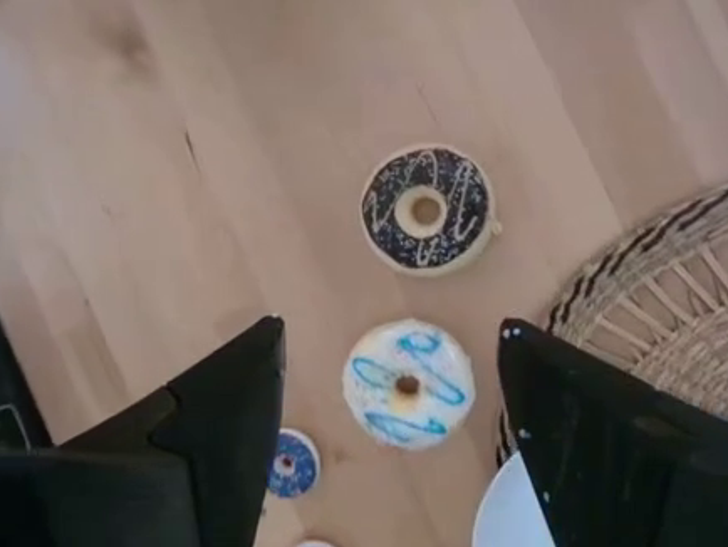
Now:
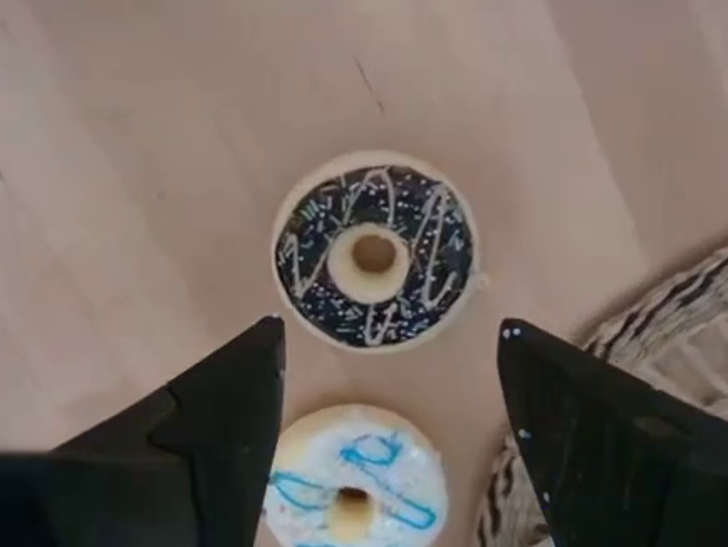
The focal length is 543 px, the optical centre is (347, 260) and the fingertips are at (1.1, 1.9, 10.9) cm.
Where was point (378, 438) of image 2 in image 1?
[425, 335]
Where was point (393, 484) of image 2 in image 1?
[434, 367]
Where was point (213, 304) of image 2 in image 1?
[321, 243]
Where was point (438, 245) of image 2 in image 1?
[464, 198]
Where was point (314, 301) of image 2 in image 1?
[385, 234]
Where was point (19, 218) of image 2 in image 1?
[206, 192]
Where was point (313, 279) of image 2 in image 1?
[385, 220]
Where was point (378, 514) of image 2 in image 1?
[423, 393]
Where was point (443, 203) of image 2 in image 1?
[468, 171]
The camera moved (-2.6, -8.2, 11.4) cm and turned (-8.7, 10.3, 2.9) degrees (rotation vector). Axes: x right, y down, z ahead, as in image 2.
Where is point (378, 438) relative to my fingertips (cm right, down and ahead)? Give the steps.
In image 1: (425, 335)
Lens distortion: small
Corrected for the turn = (425, 335) rotated by (8.7, -10.3, -2.9) degrees = (328, 250)
Shift in y = 250 − 438 = -188 px
Pixels from centre = 250 − 260 = -10 px
Depth = (focal length × move down − pixels from centre × move ahead) / shift = (543 × (-8.2) − (-10) × 11.4) / (-188) = (-4452.6 − (-114)) / (-188) = -4338.6 / (-188) = 23.1 cm
Right of the camera = (x − centre x) × depth / focal length = (378 − 347) × 23.1 / 543 = 1.3 cm
Down from the camera = (y − centre y) × depth / focal length = (438 − 260) × 23.1 / 543 = 7.6 cm
Offset = (right, down, depth) − fingertips = (1.3, 7.6, 23.1) − (1.1, 1.9, 10.9) = (0.2, 5.7, 12.2) cm
Is that point where the fingertips would close? no
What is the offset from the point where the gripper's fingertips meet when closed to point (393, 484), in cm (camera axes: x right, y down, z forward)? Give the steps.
In image 1: (434, 367)
Lens distortion: small
Corrected for the turn = (434, 367) rotated by (8.7, -10.3, -2.9) degrees = (338, 280)
Shift in y = 280 − 484 = -204 px
Pixels from centre = 280 − 260 = 20 px
Depth = (focal length × move down − pixels from centre × move ahead) / shift = (543 × (-8.2) − 20 × 11.4) / (-204) = (-4452.6 − 228) / (-204) = -4680.6 / (-204) = 22.9 cm
Right of the camera = (x − centre x) × depth / focal length = (393 − 347) × 22.9 / 543 = 1.9 cm
Down from the camera = (y − centre y) × depth / focal length = (484 − 260) × 22.9 / 543 = 9.4 cm
Offset = (right, down, depth) − fingertips = (1.9, 9.4, 22.9) − (1.1, 1.9, 10.9) = (0.8, 7.5, 12.0) cm
Is that point where the fingertips would close? no
